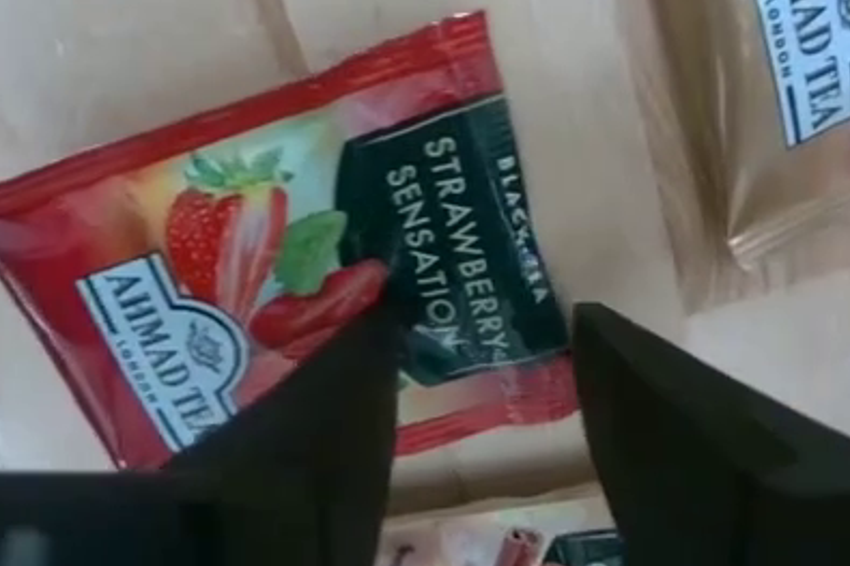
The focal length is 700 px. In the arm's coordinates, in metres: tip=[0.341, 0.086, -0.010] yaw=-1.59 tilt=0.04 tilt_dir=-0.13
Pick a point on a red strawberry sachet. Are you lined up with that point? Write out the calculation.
Red strawberry sachet: pixel (267, 265)
Where the gripper would land: (487, 324)
Error right in the picture ~ -0.030 m
Error up in the picture ~ 0.015 m
Picture right, in the arm's axes = (cos(yaw), sin(yaw)) = (cos(-1.59), sin(-1.59)) = (-0.019, -1.000)
Picture up, in the arm's axes = (-sin(yaw), cos(yaw)) = (1.000, -0.019)
Move = error right * picture right + error up * picture up = -0.030 * (-0.019, -1.000) + 0.015 * (1.000, -0.019) = (0.016, 0.030) m
Target = tip + move = (0.341, 0.086) + (0.016, 0.030) = (0.357, 0.116) m
Distance to move = sqrt(0.016**2 + 0.030**2) = 0.034 m
Lined up (within 0.02 m)? 0.034 >= 0.02, so no
